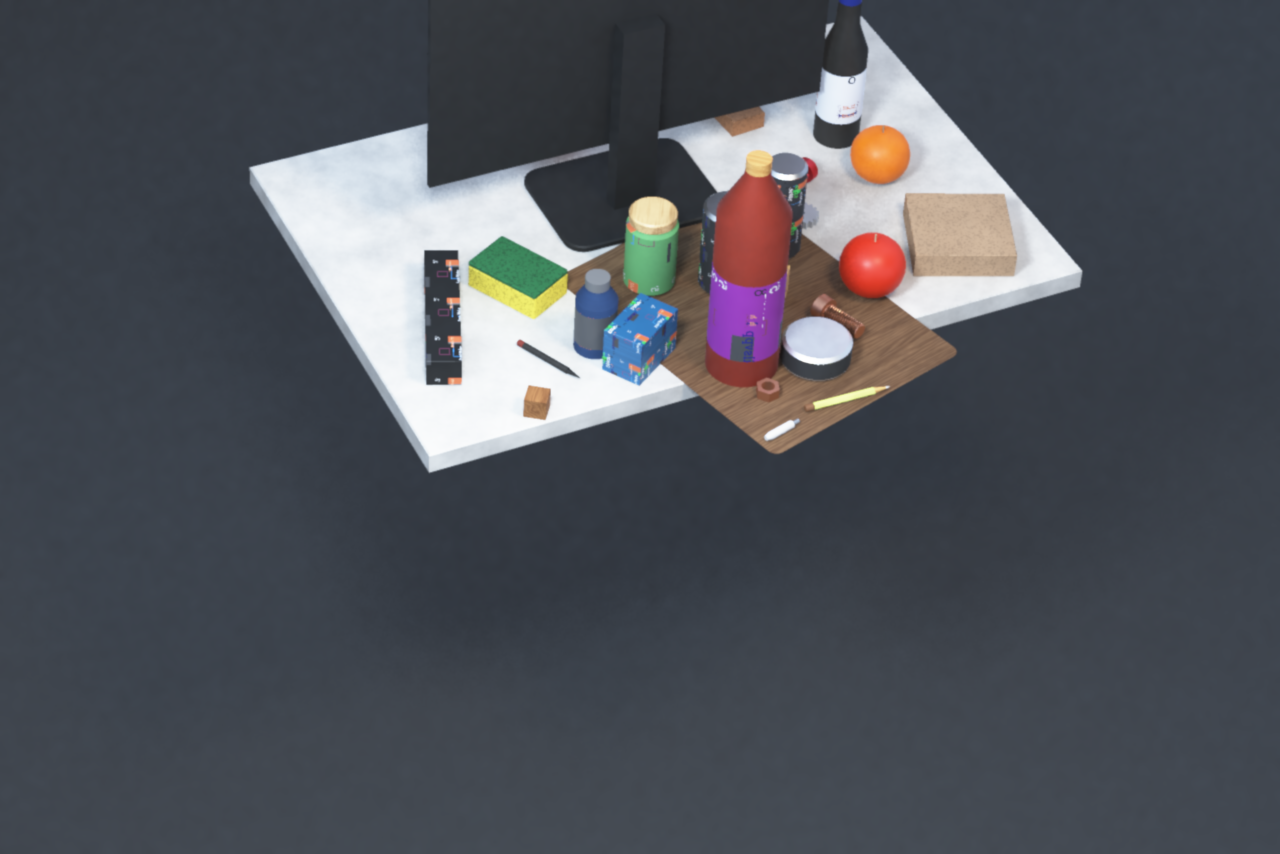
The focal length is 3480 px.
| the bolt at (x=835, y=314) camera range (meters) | 4.22 |
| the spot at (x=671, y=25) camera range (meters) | 4.25 |
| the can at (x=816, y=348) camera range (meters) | 4.15 |
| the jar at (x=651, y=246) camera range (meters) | 4.20 |
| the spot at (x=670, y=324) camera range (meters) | 4.15 |
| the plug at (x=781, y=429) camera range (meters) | 4.08 |
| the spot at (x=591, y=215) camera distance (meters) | 4.36 |
